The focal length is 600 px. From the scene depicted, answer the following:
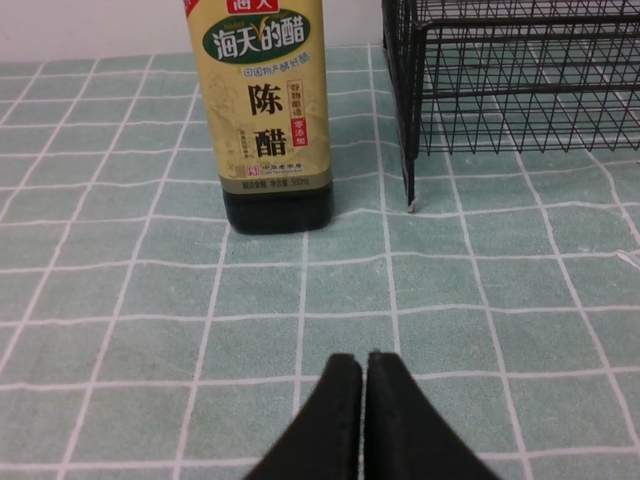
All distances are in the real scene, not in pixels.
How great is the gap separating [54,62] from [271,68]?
363 millimetres

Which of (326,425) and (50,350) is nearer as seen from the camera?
(326,425)

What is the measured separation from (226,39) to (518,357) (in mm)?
204

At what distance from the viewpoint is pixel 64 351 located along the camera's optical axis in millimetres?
301

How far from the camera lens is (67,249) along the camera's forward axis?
0.361 meters

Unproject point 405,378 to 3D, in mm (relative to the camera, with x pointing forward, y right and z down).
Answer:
(101, 14, 24)

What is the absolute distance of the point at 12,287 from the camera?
338mm

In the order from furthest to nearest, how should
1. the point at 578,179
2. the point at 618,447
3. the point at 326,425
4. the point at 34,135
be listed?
the point at 34,135 → the point at 578,179 → the point at 618,447 → the point at 326,425

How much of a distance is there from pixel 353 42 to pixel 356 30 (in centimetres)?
1.2

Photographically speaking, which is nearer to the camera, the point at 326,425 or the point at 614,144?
the point at 326,425

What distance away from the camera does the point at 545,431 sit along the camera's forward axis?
0.256 metres

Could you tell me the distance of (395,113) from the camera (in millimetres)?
472

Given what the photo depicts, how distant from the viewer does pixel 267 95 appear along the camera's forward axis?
30.3 centimetres

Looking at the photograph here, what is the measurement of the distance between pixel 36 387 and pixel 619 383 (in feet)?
0.883

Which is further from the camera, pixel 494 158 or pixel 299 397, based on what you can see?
pixel 494 158

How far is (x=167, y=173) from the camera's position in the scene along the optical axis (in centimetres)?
42.1

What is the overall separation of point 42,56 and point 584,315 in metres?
0.525

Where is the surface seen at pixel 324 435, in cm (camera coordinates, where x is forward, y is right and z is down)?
(8.4, 0.1, 2.7)

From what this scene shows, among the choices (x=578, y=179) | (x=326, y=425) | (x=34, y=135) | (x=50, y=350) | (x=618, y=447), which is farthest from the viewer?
(x=34, y=135)

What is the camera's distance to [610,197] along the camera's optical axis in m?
0.381

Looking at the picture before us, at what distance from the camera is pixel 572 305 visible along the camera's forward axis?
311 millimetres

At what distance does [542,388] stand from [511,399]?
0.055 feet

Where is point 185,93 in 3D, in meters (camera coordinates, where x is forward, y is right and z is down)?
(0.514, -0.112, -0.123)
